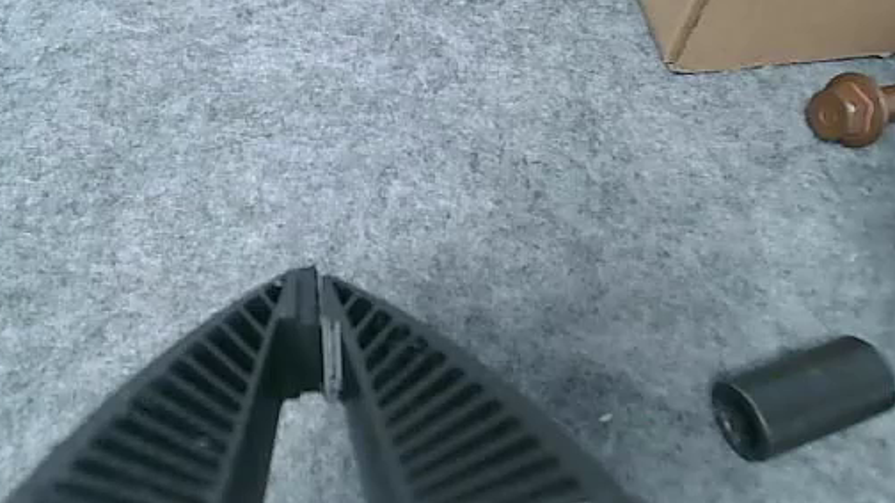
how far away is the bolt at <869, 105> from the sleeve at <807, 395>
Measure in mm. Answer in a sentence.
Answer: A string stretched from the sleeve at <807, 395> to the bolt at <869, 105> would measure 87 mm.
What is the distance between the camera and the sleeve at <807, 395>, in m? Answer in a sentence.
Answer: The depth of the sleeve at <807, 395> is 0.172 m.
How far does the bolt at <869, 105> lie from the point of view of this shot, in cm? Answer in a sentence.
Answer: The camera is separated from the bolt at <869, 105> by 21.5 cm.
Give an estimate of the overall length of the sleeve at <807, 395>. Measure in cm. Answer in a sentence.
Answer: In real life, the sleeve at <807, 395> is about 3.8 cm long.
